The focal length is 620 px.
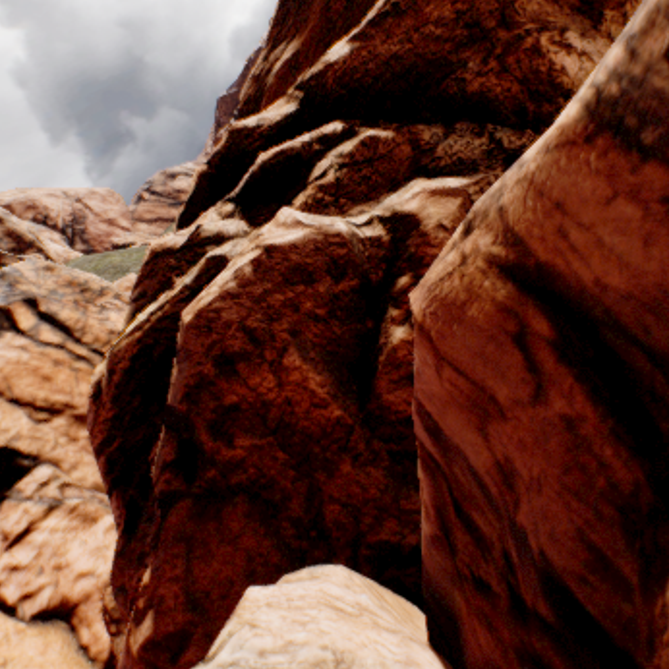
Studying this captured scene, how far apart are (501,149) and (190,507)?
8671 mm

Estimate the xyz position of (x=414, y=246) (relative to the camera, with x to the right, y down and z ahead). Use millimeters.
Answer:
(1300, -1475, 9961)

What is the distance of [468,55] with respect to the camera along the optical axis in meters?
12.6

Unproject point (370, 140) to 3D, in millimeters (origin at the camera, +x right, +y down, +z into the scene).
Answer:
(710, -3908, 11966)

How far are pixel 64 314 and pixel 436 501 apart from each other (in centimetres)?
2857

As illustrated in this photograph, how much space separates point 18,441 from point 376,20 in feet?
71.5

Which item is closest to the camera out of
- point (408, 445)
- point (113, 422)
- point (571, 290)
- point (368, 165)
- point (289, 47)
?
point (571, 290)

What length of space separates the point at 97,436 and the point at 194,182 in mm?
6262

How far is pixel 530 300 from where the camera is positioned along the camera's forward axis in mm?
5399

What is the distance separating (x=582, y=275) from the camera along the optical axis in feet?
16.1

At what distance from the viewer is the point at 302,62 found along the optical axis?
1906cm

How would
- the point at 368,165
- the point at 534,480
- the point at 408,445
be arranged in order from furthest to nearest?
1. the point at 368,165
2. the point at 408,445
3. the point at 534,480

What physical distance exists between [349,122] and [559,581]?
33.4 feet

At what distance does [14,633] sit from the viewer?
20.1 m

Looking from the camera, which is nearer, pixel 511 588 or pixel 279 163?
pixel 511 588

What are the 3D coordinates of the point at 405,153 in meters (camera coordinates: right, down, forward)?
(1.38, -3.59, 11.84)

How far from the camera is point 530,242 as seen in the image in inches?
213

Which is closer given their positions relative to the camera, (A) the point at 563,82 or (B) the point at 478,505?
(B) the point at 478,505

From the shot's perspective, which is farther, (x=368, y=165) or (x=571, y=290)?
(x=368, y=165)

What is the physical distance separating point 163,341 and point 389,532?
18.2ft

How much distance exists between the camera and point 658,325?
14.3ft

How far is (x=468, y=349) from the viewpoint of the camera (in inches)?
230

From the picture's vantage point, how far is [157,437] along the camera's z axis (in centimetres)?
1229
